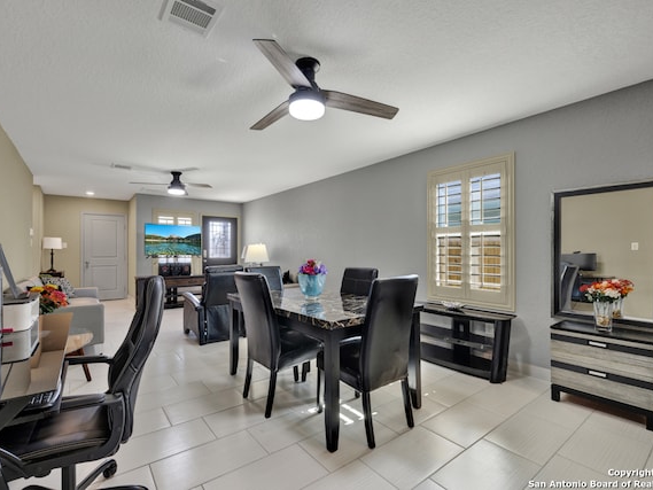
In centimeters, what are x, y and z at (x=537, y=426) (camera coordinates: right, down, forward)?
(147, 126, 230)

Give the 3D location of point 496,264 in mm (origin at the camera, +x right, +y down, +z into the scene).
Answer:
(1780, 204, 3447)

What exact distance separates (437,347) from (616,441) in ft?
5.74

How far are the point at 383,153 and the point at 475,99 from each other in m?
1.64

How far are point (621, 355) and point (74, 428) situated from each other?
132 inches

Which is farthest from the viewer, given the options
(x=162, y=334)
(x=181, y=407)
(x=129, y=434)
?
(x=162, y=334)

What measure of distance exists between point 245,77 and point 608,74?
2.67 m

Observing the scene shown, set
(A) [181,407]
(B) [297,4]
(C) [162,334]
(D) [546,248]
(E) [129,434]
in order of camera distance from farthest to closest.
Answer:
(C) [162,334] > (D) [546,248] > (A) [181,407] > (B) [297,4] > (E) [129,434]

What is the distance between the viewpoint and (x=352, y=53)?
2.12 metres

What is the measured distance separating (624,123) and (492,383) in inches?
96.1

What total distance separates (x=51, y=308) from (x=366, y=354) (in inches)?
104

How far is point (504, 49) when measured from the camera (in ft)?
6.90

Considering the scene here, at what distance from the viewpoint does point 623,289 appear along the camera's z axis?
256 cm

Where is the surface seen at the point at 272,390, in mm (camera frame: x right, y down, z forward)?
(-398, 1064, 2345)

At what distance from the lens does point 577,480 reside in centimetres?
177

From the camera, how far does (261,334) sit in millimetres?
2433

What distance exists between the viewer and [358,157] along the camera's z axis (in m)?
4.55

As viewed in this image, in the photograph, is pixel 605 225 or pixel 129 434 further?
pixel 605 225

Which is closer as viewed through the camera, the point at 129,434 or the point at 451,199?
the point at 129,434

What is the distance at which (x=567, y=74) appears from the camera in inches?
94.9

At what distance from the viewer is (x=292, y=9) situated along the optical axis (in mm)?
1719

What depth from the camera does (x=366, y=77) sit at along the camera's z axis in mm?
2416

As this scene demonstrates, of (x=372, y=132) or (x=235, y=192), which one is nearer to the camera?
(x=372, y=132)
